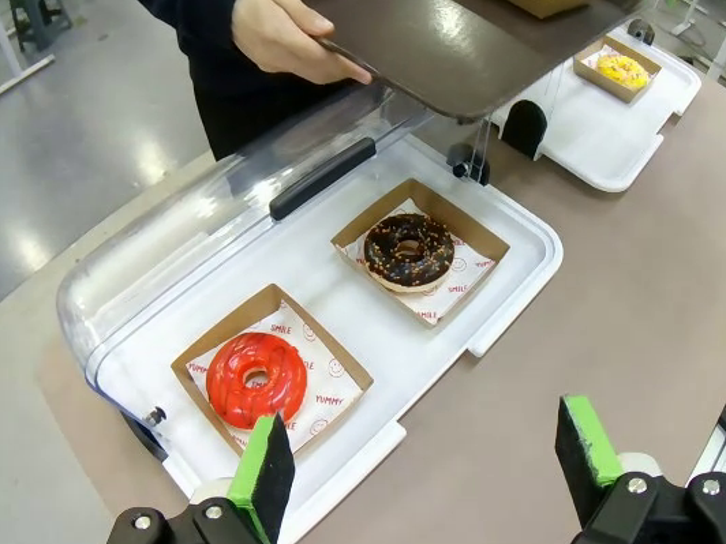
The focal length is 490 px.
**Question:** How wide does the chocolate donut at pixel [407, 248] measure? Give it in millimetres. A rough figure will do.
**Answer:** around 90 mm

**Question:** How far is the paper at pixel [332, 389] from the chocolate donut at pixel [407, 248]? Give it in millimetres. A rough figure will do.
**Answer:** around 160 mm

